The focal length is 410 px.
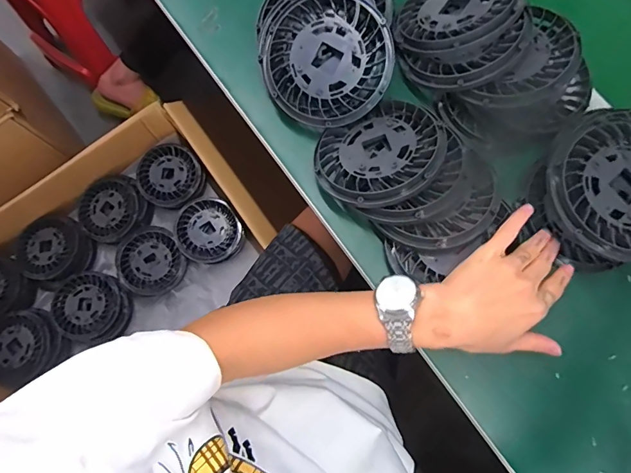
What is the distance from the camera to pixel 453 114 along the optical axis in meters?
0.453

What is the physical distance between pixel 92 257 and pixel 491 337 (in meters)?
0.846

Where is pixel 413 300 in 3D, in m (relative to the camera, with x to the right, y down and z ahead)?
(0.081, 0.053, 0.339)

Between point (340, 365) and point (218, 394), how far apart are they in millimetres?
169

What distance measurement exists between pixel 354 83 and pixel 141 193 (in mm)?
624

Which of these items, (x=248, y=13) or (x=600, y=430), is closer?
(x=600, y=430)

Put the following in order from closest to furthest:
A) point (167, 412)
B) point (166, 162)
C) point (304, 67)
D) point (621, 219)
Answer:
point (167, 412) < point (621, 219) < point (304, 67) < point (166, 162)

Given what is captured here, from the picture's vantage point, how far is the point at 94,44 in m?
1.188

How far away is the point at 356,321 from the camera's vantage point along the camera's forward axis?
1.182 ft

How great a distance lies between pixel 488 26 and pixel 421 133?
5.00 inches

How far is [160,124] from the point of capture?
866mm

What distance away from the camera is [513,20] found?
0.415 metres

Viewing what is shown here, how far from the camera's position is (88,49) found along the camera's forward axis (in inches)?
47.21

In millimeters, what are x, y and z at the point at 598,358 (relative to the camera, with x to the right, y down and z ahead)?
(289, 125, 419)

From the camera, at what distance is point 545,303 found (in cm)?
35.4

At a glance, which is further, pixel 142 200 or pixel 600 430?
pixel 142 200

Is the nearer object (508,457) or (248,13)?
(508,457)

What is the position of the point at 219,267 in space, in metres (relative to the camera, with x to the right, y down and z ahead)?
(-0.218, 0.071, 0.931)

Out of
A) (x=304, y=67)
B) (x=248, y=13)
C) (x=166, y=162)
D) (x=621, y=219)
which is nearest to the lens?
(x=621, y=219)

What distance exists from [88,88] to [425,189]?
1306 millimetres

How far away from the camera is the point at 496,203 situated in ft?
1.317

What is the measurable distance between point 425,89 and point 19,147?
901mm

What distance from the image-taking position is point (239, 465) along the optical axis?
39.7 cm
